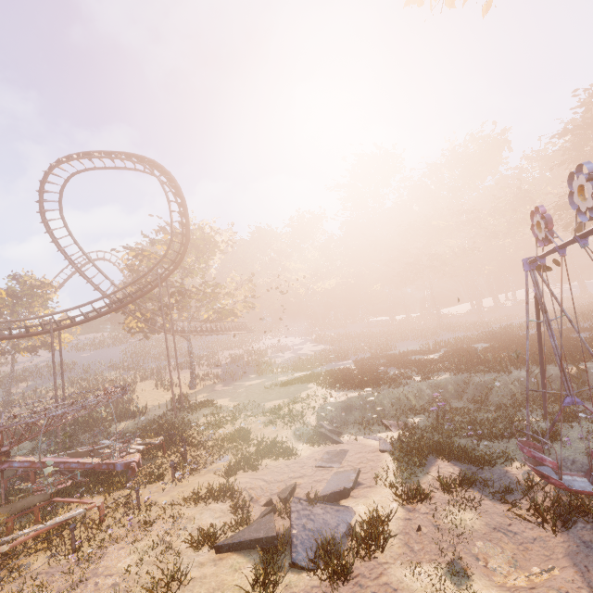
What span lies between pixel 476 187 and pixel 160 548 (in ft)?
231

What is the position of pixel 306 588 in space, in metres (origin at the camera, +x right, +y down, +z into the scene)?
(0.20, 6.04, 6.12)

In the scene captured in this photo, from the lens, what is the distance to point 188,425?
63.6 feet

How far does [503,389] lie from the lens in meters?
14.9

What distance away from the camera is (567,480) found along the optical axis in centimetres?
788

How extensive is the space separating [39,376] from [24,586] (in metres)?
49.7

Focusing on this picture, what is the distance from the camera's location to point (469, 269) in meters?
60.6

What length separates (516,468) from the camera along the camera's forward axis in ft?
29.4

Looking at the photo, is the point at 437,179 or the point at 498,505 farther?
the point at 437,179

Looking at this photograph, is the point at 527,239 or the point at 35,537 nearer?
the point at 35,537

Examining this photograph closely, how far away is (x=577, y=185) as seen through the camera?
6059 mm

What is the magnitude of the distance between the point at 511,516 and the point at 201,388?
3257cm

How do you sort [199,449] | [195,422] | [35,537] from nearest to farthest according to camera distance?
[35,537]
[199,449]
[195,422]

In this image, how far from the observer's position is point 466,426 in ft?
40.6

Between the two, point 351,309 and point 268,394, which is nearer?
point 268,394

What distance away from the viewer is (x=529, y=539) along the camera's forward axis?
21.9 feet

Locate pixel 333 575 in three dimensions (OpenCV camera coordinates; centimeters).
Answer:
(77, 586, 622)

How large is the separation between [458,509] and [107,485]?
13496 mm

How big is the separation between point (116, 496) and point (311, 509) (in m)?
8.39

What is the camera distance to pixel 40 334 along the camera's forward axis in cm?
2147

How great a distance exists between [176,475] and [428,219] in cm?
5536

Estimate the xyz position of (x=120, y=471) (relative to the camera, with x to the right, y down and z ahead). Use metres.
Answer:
(-7.99, 7.94, 13.48)

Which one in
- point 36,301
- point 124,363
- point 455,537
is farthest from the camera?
point 124,363
